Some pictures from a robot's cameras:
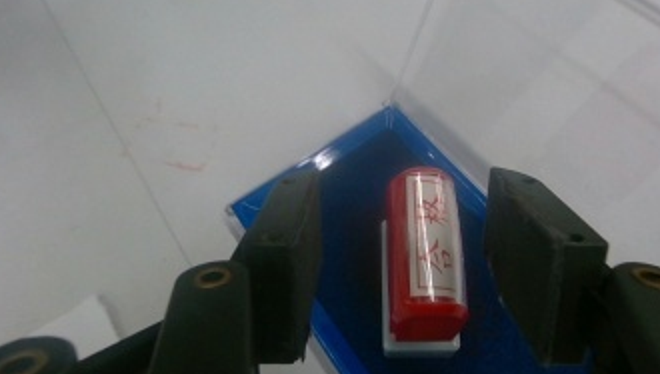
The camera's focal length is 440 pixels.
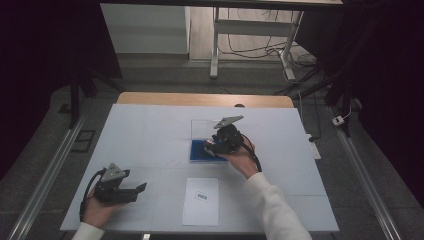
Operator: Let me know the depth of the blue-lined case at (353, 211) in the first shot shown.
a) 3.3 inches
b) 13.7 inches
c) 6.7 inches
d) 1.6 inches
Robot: c) 6.7 inches
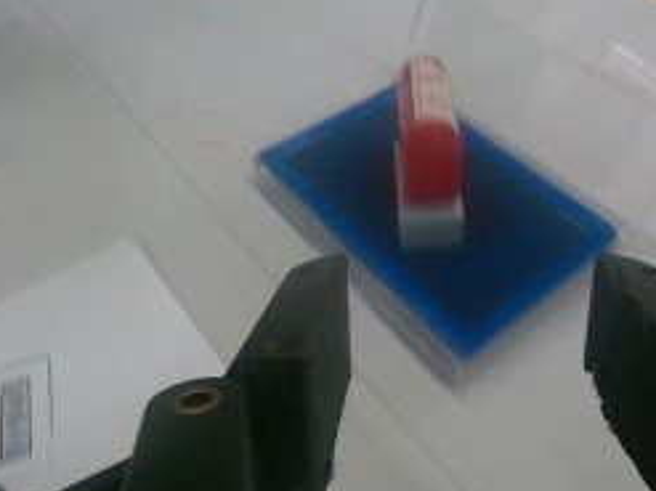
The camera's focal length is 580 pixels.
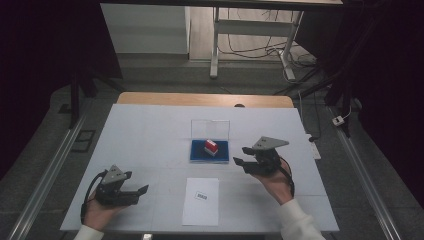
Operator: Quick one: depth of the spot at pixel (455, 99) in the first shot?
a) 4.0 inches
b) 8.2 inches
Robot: b) 8.2 inches
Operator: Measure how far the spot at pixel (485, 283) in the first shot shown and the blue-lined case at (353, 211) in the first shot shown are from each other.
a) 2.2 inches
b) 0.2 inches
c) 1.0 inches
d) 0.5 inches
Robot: a) 2.2 inches
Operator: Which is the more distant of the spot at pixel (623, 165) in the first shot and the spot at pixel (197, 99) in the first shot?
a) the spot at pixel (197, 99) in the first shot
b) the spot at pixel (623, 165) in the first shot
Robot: a) the spot at pixel (197, 99) in the first shot
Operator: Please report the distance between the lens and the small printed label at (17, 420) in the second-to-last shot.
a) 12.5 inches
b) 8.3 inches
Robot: b) 8.3 inches
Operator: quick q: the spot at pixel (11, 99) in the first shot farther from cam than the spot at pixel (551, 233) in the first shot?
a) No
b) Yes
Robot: b) Yes
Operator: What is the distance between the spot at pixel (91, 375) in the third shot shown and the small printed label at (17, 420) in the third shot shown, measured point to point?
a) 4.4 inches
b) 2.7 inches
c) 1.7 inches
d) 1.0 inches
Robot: d) 1.0 inches
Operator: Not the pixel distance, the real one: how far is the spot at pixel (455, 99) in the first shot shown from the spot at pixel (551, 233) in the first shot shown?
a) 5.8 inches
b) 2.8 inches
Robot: a) 5.8 inches
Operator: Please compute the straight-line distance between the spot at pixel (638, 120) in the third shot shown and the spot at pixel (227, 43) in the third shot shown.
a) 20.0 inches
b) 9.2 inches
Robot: b) 9.2 inches
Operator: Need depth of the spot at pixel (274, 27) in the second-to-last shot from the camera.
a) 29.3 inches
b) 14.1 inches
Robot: b) 14.1 inches
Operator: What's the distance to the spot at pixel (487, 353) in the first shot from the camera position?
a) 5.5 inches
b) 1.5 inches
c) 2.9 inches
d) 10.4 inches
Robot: a) 5.5 inches
